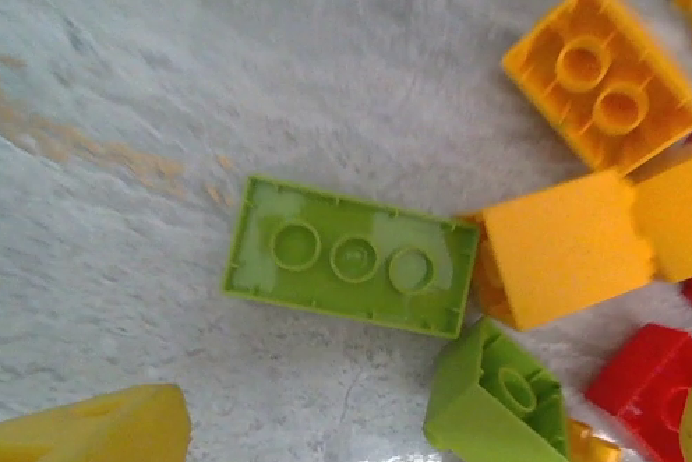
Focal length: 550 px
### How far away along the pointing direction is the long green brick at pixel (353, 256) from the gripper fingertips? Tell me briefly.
Still 0.060m.

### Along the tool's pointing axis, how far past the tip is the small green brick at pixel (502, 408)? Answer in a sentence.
That'd be 0.028m.

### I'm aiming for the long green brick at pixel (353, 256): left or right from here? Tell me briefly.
Should be left.

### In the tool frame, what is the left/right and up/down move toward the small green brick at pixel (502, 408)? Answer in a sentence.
You'd move 0.016m right and 0.026m down.

